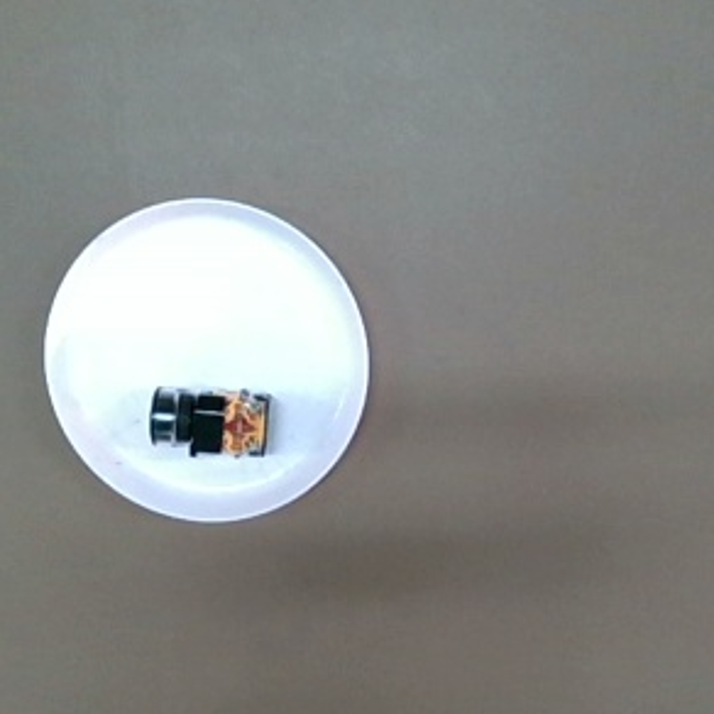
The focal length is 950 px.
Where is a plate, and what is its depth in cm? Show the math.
Position in the image: (196, 294)
Opposite edges: (91, 243), (322, 475)
Apparent span = √((322 − 91)² + (475 − 243)²) = 327 px
Actual span ≈ 18.5 cm
Depth = focal length × actual span / apparent span = 950 × 18.5 / 327 = 53.7 cm
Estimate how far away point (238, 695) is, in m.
0.61
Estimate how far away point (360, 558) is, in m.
0.58
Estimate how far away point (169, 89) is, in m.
0.52
